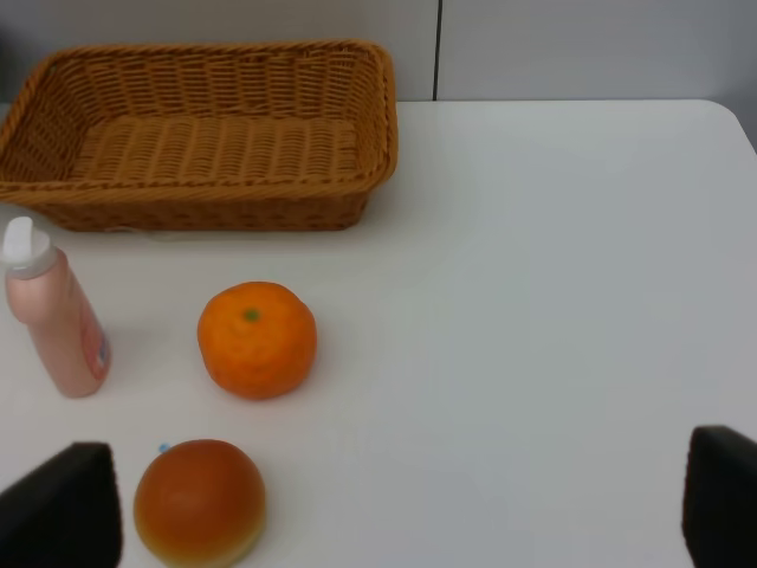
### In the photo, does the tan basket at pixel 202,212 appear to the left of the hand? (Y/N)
Y

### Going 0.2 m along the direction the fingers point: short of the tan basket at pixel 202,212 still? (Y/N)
Y

